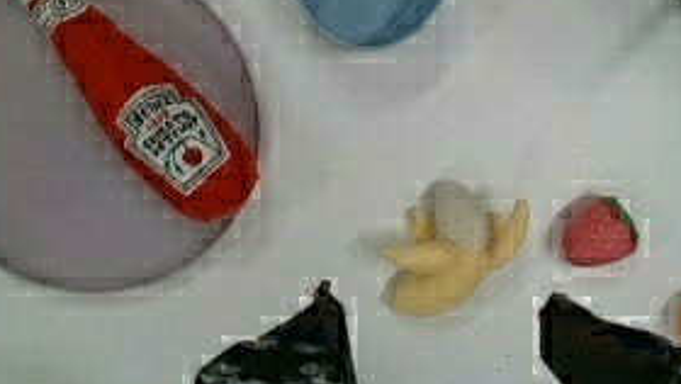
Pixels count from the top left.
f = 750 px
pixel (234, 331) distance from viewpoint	58.2cm
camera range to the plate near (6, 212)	55.7cm
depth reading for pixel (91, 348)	57.3cm
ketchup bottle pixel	(139, 127)
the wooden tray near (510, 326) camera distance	not in this picture
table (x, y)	(504, 103)
